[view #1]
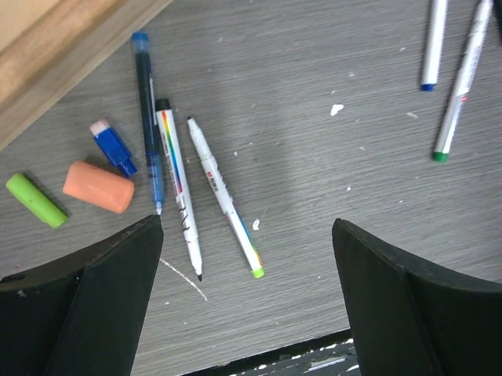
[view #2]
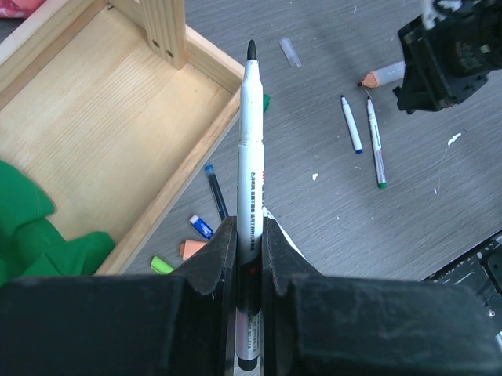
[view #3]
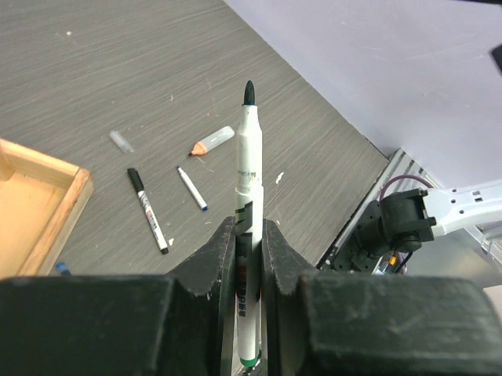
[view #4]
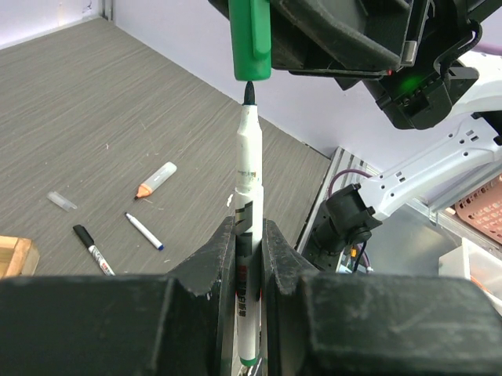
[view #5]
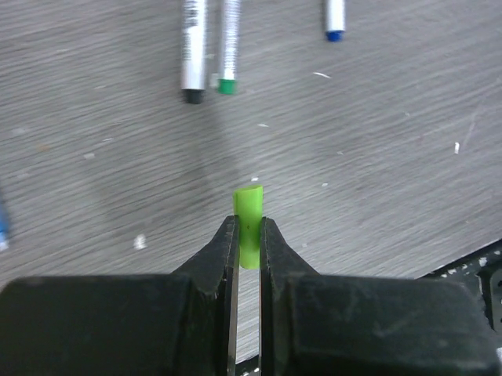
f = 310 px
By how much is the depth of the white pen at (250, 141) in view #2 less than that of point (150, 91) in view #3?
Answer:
44.3 cm
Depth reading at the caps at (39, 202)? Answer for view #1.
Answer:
20.0 cm
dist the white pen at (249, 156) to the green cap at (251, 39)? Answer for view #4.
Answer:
3.5 cm
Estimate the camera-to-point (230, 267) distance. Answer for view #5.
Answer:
9.8 cm
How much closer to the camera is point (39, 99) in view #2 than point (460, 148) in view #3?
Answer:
32.4 cm
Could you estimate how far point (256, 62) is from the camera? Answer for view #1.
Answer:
21.5 cm
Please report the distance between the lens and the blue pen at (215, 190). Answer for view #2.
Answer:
37.7 cm
